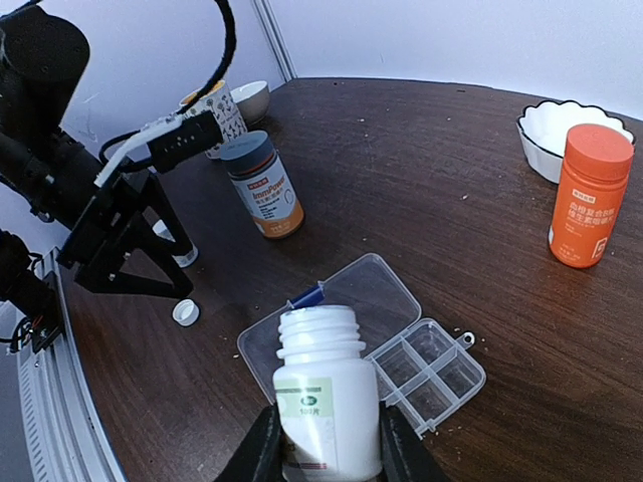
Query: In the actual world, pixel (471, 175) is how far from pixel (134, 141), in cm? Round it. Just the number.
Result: 33
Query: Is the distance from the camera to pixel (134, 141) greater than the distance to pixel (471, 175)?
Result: No
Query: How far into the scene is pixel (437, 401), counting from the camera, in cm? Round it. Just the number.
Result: 19
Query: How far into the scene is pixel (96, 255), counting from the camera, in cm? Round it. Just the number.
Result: 19
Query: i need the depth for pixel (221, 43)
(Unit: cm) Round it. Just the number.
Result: 70
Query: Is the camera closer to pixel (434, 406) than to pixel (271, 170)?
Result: Yes
